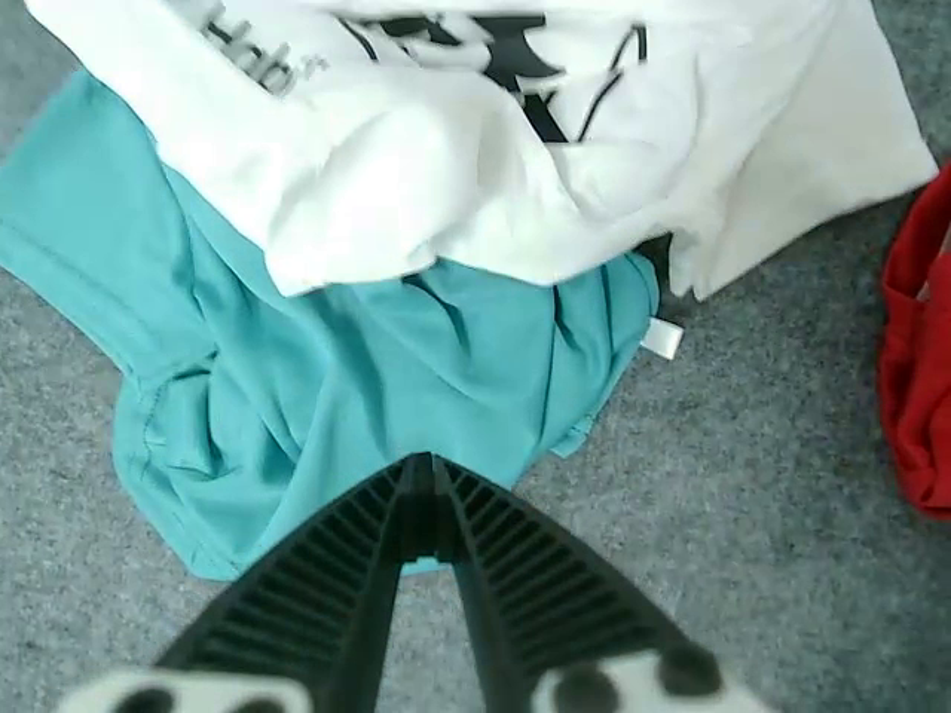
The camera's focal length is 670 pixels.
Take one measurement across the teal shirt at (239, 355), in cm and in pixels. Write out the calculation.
True size ≈ 22.0 cm
Opposite edges: (30, 288), (542, 454)
Size in the image = √((542 - 30)² + (454 - 288)²) = 538 px
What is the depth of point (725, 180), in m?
0.212
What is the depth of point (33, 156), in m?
0.271
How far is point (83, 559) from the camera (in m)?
0.284
